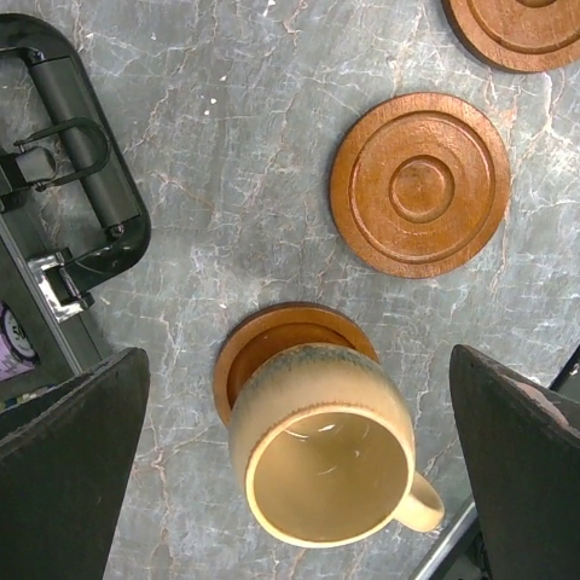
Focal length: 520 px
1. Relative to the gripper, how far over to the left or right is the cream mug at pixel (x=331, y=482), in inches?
Approximately 0.7 in right.
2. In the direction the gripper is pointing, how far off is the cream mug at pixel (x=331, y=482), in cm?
2.7 cm in the pointing direction.
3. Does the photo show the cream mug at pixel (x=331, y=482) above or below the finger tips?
The cream mug at pixel (x=331, y=482) appears below the finger tips in the photo.
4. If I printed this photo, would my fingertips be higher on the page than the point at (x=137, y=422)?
Yes.
